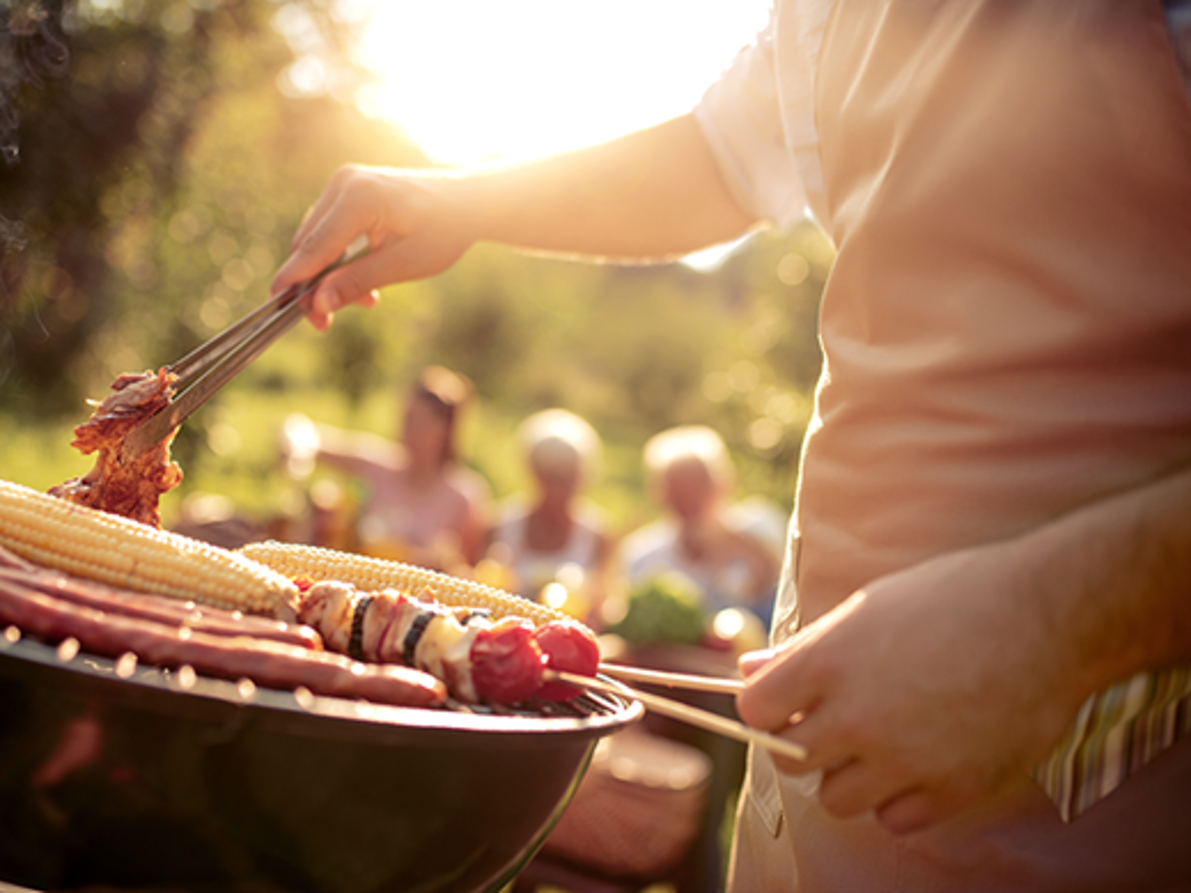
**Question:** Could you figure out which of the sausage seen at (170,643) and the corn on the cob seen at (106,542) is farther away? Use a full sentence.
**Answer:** Of the pair the sausage seen at (170,643) and the corn on the cob seen at (106,542), the one farther out is the corn on the cob.

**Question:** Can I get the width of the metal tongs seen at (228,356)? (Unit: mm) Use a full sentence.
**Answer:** For the metal tongs seen at (228,356), the width is 24 mm.

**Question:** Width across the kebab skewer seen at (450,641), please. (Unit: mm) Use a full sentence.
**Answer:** The estimated width of the kebab skewer seen at (450,641) is 42 mm.

